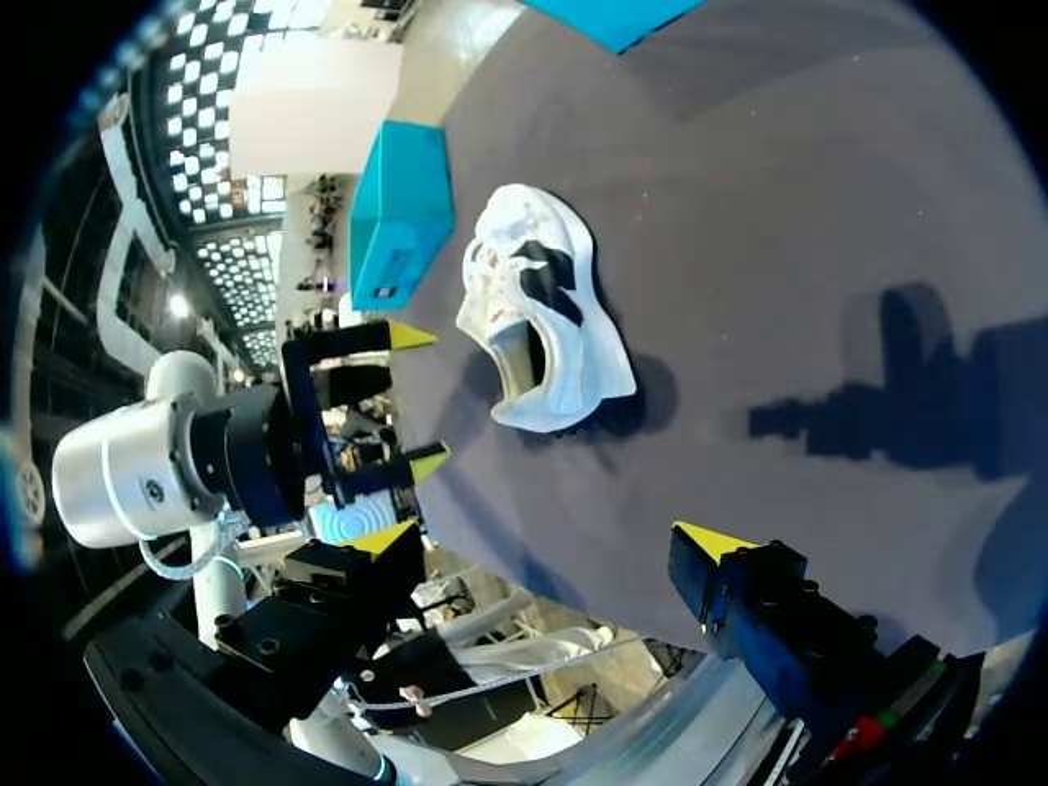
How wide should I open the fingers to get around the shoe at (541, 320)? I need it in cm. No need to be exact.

~13 cm

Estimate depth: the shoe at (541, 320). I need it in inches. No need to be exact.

~11 in

